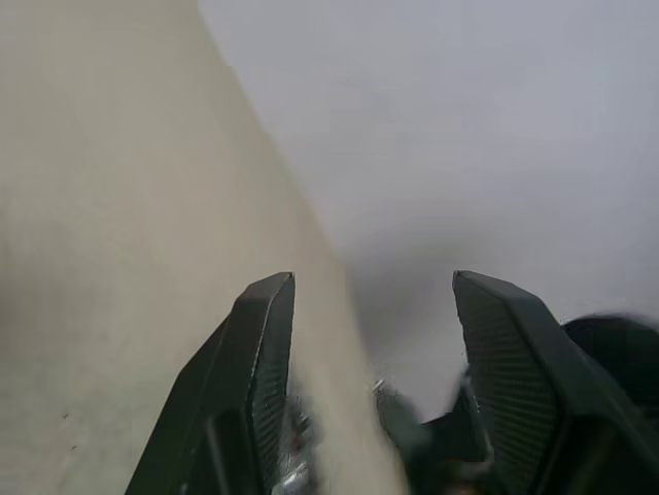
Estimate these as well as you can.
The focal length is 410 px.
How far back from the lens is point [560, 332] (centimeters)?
7.0
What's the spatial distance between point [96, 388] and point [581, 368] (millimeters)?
143
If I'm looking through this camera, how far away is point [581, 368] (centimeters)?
6.3
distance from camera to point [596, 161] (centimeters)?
81.5
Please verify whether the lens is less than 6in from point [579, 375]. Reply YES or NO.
YES
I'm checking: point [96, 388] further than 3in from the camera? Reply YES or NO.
YES
